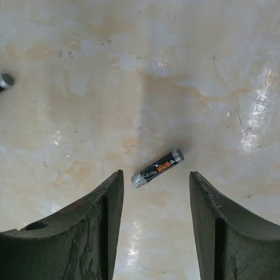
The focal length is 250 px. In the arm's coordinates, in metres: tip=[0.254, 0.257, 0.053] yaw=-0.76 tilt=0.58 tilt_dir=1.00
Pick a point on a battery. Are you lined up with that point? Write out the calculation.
Battery: at (157, 167)
Going straight down, the gripper lands at: (162, 157)
Error right in the image: about -0.003 m
Error up in the image: about -0.007 m
Image right, in the arm's axes = (cos(yaw), sin(yaw)) = (cos(-0.76), sin(-0.76)) = (0.725, -0.689)
Image up, in the arm's axes = (-sin(yaw), cos(yaw)) = (0.689, 0.725)
Move = error right * image right + error up * image up = -0.003 * (0.725, -0.689) + (-0.007) * (0.689, 0.725) = (-0.007, -0.003) m
Goal = tip + move = (0.254, 0.257) + (-0.007, -0.003) = (0.247, 0.254) m
Length of the move = sqrt((-0.007)^2 + (-0.003)^2) = 0.008 m
Lined up (within 0.02 m)? 0.008 < 0.02, so yes
